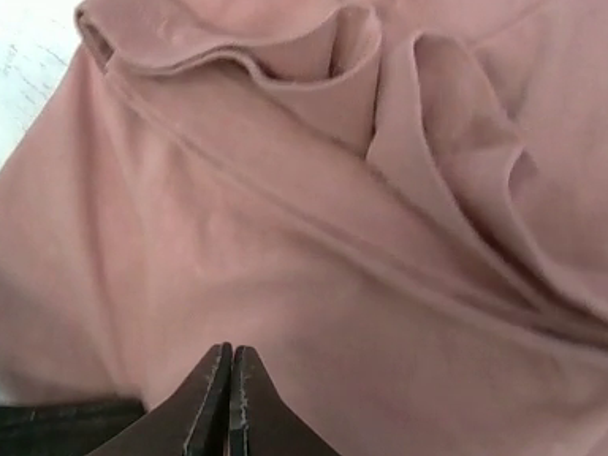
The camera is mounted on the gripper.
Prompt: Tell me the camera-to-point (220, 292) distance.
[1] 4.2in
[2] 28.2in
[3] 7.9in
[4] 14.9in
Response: 3

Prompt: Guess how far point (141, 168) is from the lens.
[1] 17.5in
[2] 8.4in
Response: 2

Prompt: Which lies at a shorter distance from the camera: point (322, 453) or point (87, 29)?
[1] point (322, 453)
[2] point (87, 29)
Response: 1

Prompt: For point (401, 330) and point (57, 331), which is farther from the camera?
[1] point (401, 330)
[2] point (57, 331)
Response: 2

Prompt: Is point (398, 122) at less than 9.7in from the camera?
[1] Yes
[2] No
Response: 1

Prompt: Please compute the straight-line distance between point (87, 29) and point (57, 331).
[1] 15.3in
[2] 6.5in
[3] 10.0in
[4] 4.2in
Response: 4

